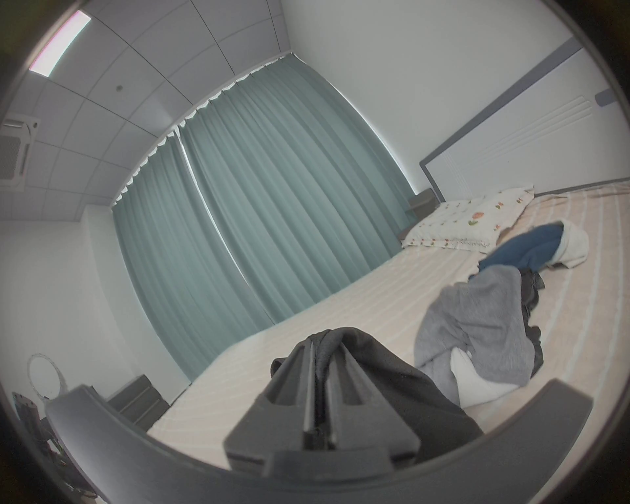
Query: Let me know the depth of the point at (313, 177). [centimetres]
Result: Depth: 138.2 cm.
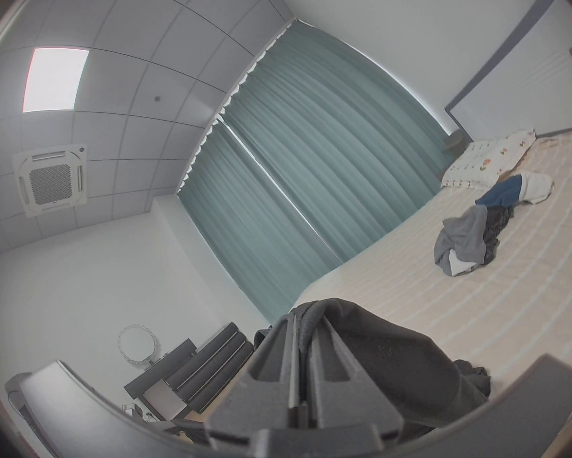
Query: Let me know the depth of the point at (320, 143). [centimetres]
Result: Depth: 167.7 cm.
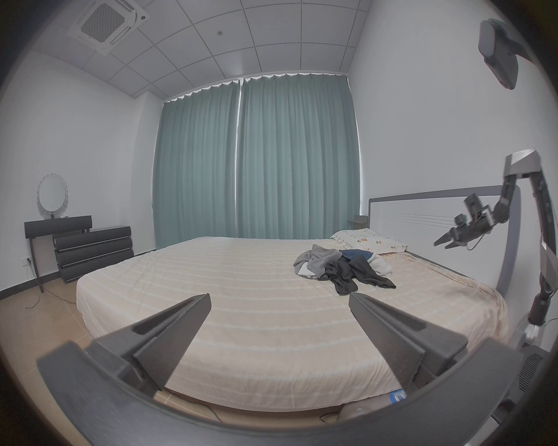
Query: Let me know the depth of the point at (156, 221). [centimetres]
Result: Depth: 219.4 cm.
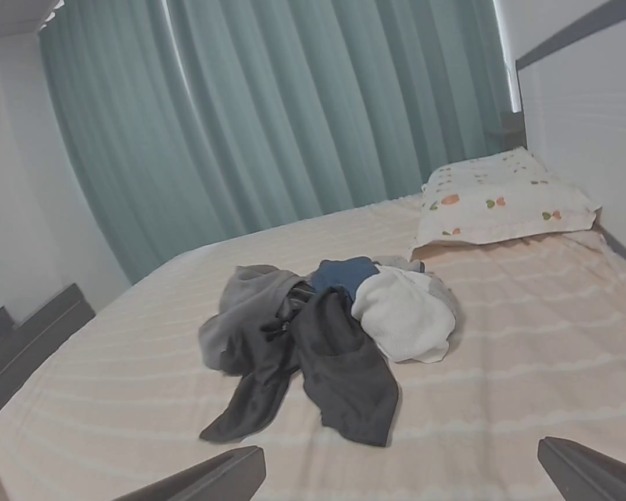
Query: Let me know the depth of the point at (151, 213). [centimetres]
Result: Depth: 233.8 cm.
